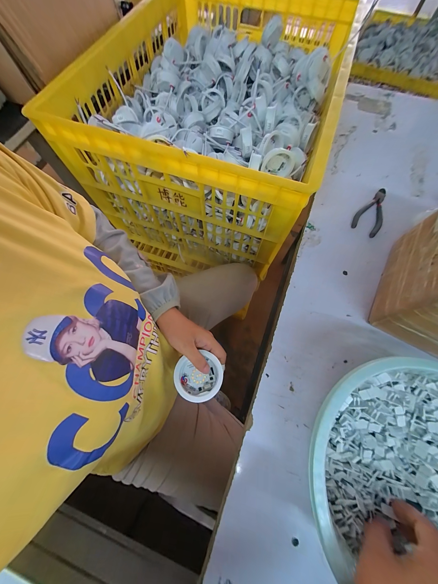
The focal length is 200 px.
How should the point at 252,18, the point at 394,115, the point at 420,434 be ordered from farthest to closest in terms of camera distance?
1. the point at 252,18
2. the point at 394,115
3. the point at 420,434

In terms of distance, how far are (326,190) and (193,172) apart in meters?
0.287

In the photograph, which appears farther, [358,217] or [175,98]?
[175,98]

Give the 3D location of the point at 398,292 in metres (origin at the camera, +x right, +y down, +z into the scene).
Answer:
(0.258, 0.001, 0.294)

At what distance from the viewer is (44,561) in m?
0.292

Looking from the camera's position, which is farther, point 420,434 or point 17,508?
point 420,434

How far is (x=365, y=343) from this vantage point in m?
0.330

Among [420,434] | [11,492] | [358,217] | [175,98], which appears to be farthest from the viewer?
[175,98]

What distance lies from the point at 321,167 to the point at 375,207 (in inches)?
6.38

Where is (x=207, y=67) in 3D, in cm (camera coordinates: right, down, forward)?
(-3.6, -72.2, 65.7)

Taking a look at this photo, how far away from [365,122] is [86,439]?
2.690ft

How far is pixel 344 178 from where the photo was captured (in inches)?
17.89

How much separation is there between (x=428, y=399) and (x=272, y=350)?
18.2cm

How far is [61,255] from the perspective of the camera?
19.0 cm

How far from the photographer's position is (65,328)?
17.9cm

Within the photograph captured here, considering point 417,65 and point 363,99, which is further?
point 417,65

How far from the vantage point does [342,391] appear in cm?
22.2

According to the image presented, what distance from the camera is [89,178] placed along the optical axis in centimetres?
57.1

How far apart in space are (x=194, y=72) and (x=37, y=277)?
2.846 feet

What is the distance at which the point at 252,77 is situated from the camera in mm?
687

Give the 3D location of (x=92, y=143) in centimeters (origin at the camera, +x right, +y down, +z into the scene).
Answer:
(-27.6, -32.3, 44.5)

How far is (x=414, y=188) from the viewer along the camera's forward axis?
1.466ft

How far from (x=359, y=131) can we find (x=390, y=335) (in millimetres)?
511
